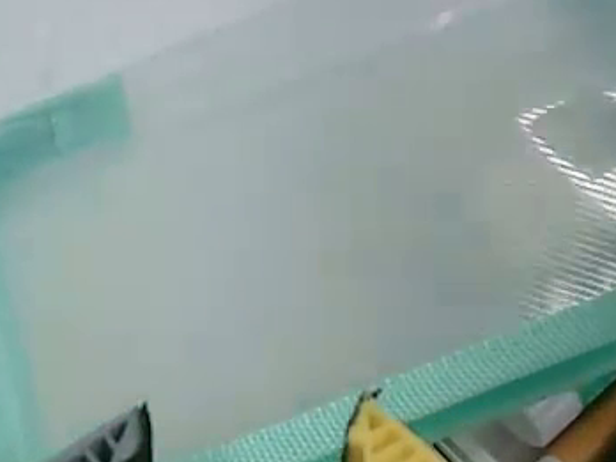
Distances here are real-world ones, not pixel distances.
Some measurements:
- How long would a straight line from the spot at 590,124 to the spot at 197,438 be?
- 142 millimetres
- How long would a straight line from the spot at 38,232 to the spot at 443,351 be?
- 123 millimetres
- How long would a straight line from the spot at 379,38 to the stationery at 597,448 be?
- 140 millimetres
